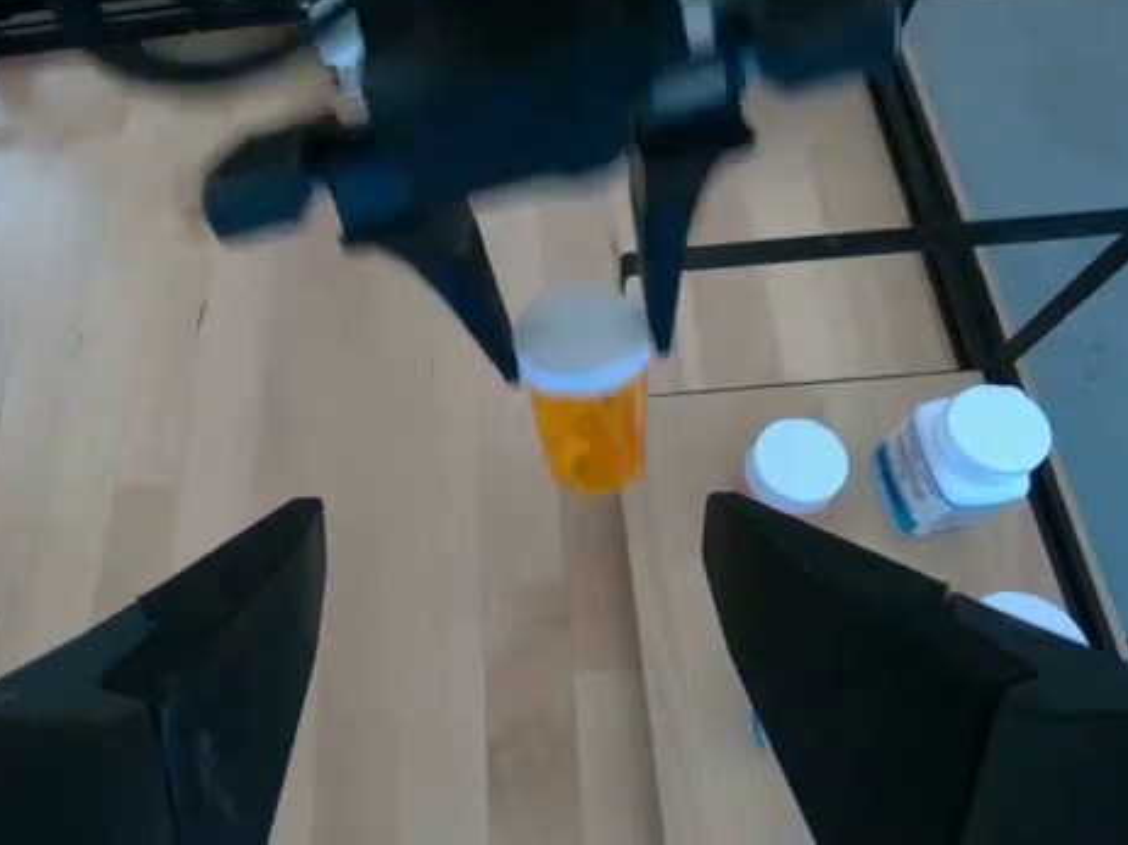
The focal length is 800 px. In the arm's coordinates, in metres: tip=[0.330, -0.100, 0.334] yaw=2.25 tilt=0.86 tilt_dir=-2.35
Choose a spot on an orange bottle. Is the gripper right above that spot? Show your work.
Orange bottle: at (581, 332)
Going straight down, the gripper lands at: (553, 749)
Offset right in the picture: about 0.017 m
Offset up in the picture: about 0.103 m
Picture right, in the arm's axes = (cos(yaw), sin(yaw)) = (cos(2.25), sin(2.25)) = (-0.628, 0.778)
Picture up, in the arm's axes = (-sin(yaw), cos(yaw)) = (-0.778, -0.628)
Move = offset right * picture right + offset up * picture up = 0.017 * (-0.628, 0.778) + 0.103 * (-0.778, -0.628) = (-0.091, -0.051) m
New position = tip + move = (0.330, -0.100) + (-0.091, -0.051) = (0.239, -0.151) m
Distance to move = sqrt((-0.091)^2 + (-0.051)^2) = 0.104 m
Lined up (within 0.02 m)? 0.104 >= 0.02, so no
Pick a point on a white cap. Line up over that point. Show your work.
White cap: at (797, 459)
Going straight down, the gripper lands at: (553, 749)
Offset right in the picture: about 0.109 m
Offset up in the picture: about 0.102 m
Picture right, in the arm's axes = (cos(yaw), sin(yaw)) = (cos(2.25), sin(2.25)) = (-0.628, 0.778)
Picture up, in the arm's axes = (-sin(yaw), cos(yaw)) = (-0.778, -0.628)
Move = offset right * picture right + offset up * picture up = 0.109 * (-0.628, 0.778) + 0.102 * (-0.778, -0.628) = (-0.148, 0.021) m
New position = tip + move = (0.330, -0.100) + (-0.148, 0.021) = (0.182, -0.079) m
Distance to move = sqrt((-0.148)^2 + 0.021^2) = 0.149 m
Already lined up (within 0.02 m)? 0.149 >= 0.02, so no
